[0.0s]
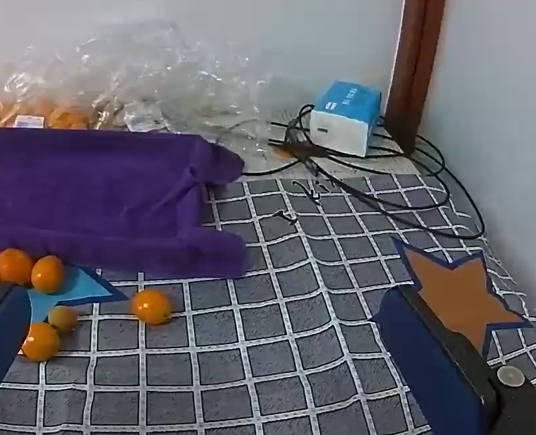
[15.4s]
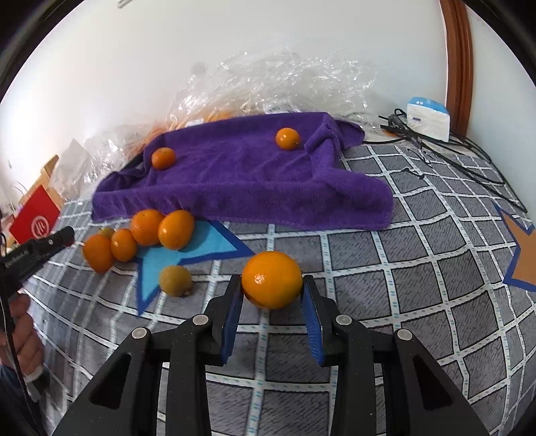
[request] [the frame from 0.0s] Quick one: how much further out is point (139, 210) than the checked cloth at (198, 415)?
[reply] 16.1 cm
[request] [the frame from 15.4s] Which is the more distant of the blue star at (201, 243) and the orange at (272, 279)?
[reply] The blue star
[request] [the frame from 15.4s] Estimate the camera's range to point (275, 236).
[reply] 17.0 cm
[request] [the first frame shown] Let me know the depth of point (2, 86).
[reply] 51.8 cm
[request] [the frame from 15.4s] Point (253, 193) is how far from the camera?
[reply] 16.3 cm
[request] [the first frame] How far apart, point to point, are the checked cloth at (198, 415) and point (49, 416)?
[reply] 11.6 cm
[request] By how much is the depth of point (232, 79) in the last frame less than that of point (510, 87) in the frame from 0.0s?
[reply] 12.4 cm
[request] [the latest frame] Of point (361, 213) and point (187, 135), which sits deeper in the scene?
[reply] Point (187, 135)
